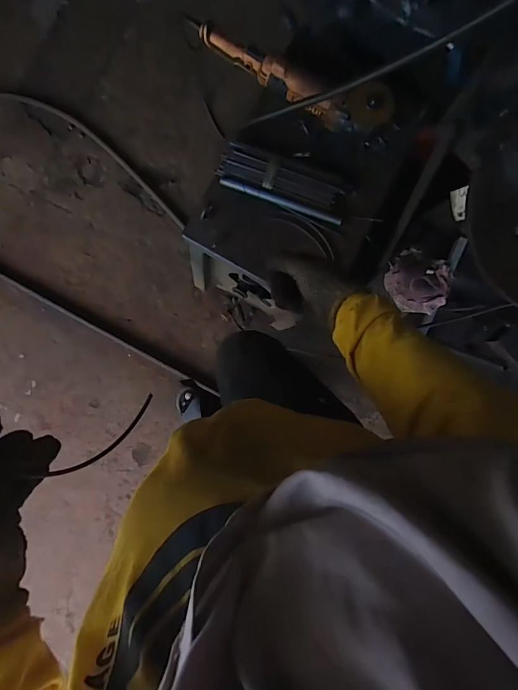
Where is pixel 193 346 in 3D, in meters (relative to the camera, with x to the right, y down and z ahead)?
(-0.212, 0.005, 1.274)

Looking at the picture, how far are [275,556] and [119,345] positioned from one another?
3.770 ft

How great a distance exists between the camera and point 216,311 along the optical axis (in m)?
1.301

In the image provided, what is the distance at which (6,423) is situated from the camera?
1269 mm

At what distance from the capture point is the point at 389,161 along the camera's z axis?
0.822m

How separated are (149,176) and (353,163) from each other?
0.677 meters

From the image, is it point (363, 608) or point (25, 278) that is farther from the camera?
point (25, 278)

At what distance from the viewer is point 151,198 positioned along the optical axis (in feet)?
4.081

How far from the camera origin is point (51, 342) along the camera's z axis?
49.15 inches

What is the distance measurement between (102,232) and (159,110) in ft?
1.414

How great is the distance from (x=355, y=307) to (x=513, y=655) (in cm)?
35.4

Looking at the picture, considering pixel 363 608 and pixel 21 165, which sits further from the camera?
pixel 21 165

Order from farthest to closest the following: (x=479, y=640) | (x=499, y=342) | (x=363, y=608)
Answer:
(x=499, y=342), (x=363, y=608), (x=479, y=640)

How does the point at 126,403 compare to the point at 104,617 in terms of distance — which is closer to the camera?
the point at 104,617

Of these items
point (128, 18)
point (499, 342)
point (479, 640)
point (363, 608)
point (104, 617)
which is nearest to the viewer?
point (479, 640)

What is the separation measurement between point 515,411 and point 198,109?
1.372 m

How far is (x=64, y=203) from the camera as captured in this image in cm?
121.7

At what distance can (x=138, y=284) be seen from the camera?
48.81 inches

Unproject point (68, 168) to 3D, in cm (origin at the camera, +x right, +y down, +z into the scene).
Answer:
(-59.4, -55.0, 122.7)

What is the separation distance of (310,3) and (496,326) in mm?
920

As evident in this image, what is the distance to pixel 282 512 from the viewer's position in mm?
234

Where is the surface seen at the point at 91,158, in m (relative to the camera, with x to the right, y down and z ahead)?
(-0.526, -0.586, 1.235)

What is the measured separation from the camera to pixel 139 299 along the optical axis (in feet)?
4.062
